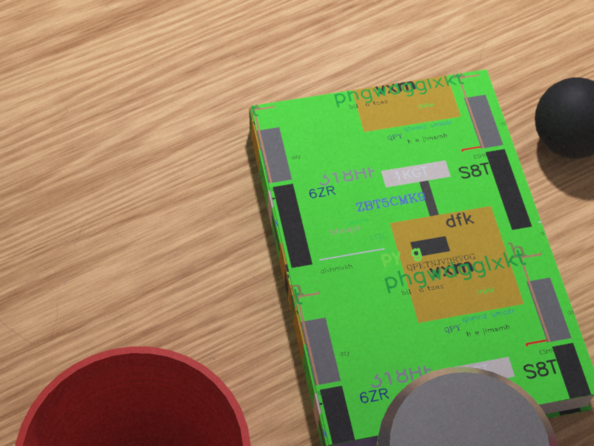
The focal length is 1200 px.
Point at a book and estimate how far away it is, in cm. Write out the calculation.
Location: (412, 249)
Endpoints: (286, 288), (544, 230)
Size in the image = sqrt((544 - 286)^2 + (288 - 230)^2) = 264 px
Actual size: about 13.2 cm
Distance from the camera = focal length * actual size / size in the image = 1200 * 13.2 / 264 = 60.0 cm
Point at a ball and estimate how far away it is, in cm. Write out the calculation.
Location: (567, 118)
Endpoints: (564, 79), (564, 157)
Size in the image = 157 - 79 = 78 px
Actual size: about 4.0 cm
Distance from the camera = focal length * actual size / size in the image = 1200 * 4.0 / 78 = 61.5 cm
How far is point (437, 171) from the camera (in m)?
0.612
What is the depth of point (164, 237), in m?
0.614
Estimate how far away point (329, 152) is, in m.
0.616
